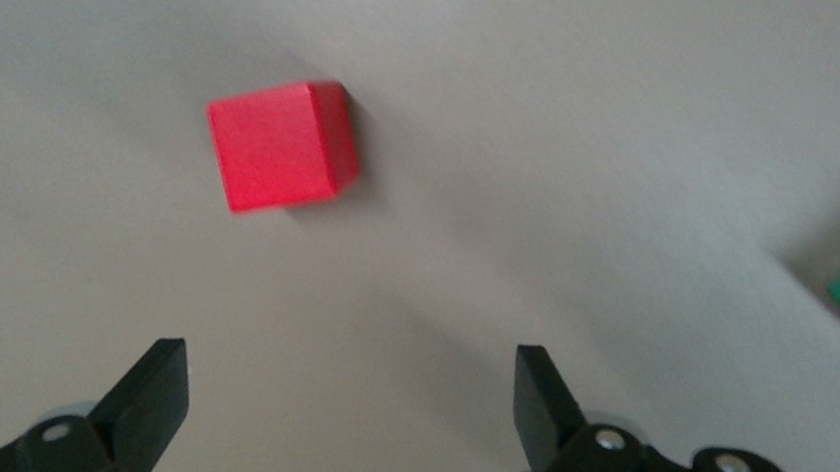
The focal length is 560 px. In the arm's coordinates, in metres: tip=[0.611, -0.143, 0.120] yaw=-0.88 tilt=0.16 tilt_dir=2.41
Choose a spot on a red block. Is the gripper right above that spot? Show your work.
Red block: at (282, 140)
Going straight down, the gripper lands at: (406, 259)
Error right in the image: about -0.045 m
Error up in the image: about 0.066 m
Image right, in the arm's axes = (cos(yaw), sin(yaw)) = (cos(-0.88), sin(-0.88)) = (0.637, -0.771)
Image up, in the arm's axes = (-sin(yaw), cos(yaw)) = (0.771, 0.637)
Move = error right * image right + error up * image up = -0.045 * (0.637, -0.771) + 0.066 * (0.771, 0.637) = (0.022, 0.077) m
Goal = tip + move = (0.611, -0.143) + (0.022, 0.077) = (0.633, -0.066) m
Length of the move = sqrt(0.022^2 + 0.077^2) = 0.080 m
Lined up (within 0.02 m)? 0.080 >= 0.02, so no
